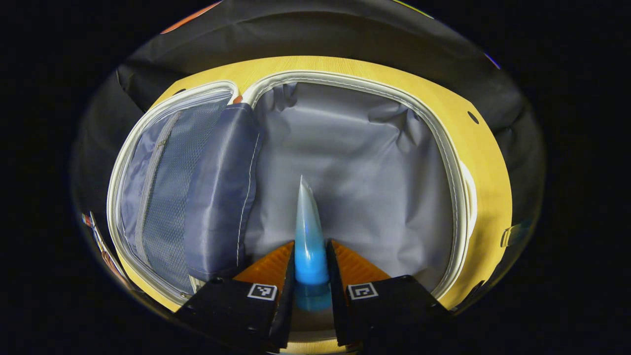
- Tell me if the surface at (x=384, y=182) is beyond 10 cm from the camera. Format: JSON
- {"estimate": true}
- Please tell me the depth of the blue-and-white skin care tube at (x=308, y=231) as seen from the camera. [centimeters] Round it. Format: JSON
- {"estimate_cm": 12}
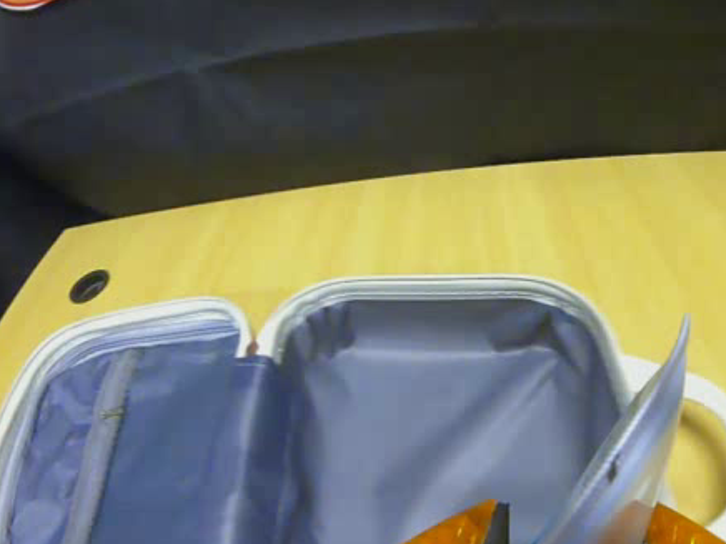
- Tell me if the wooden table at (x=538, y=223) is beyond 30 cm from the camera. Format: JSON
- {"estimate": true}
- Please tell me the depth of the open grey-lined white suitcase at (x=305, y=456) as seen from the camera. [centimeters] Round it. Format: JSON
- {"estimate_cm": 29}
